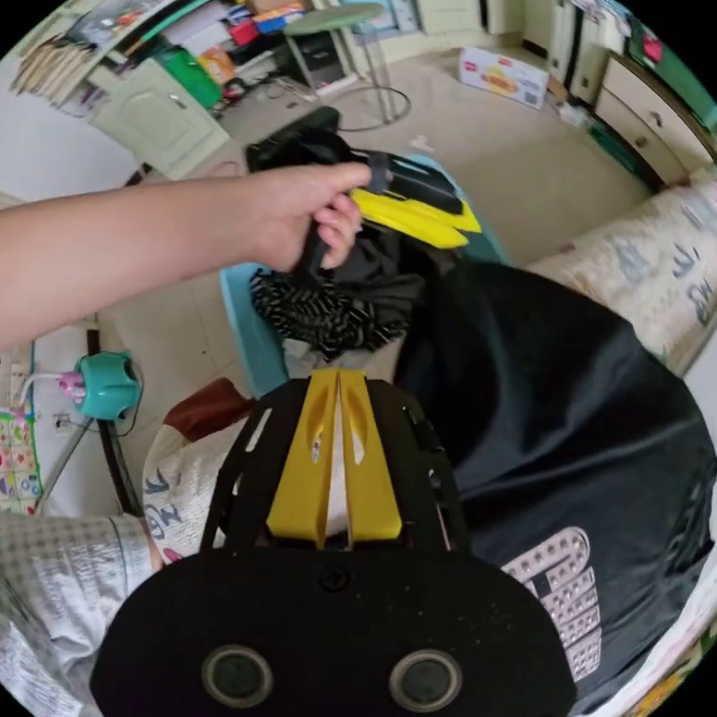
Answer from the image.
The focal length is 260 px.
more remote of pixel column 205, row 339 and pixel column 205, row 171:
Pixel column 205, row 171.
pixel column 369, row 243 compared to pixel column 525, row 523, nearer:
Pixel column 525, row 523.
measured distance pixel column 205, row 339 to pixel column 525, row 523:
126.0cm.
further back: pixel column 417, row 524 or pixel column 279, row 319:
Pixel column 279, row 319.
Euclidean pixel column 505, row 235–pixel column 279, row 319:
83.1cm.
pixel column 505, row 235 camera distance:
80.5cm.
